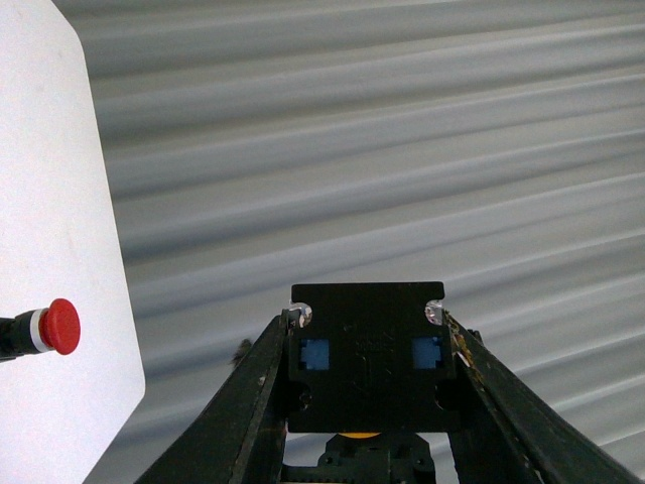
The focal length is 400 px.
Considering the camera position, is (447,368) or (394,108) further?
(394,108)

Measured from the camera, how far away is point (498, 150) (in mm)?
1038

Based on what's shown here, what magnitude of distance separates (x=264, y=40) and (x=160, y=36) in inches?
8.90

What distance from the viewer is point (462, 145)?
1.016 metres

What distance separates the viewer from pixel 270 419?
7.1cm

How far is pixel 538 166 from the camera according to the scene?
106.3 centimetres

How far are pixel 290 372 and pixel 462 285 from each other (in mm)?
991

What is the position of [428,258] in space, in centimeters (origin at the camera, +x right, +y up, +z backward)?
(26.1, -2.7, -98.7)

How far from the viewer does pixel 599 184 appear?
110.3 centimetres

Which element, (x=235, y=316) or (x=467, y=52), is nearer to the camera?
(x=235, y=316)

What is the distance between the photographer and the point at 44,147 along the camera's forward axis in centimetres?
45.4

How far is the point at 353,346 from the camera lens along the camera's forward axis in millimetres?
83

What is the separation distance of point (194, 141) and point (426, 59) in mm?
606

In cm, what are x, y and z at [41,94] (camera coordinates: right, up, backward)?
(-33.1, 18.1, -47.0)

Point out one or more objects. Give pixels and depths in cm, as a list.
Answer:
- red-capped button (55, 327): 23.8 cm

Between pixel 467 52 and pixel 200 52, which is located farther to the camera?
pixel 467 52

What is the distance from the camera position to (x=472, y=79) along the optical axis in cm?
102.8

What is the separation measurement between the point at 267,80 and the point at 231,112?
4.47 inches
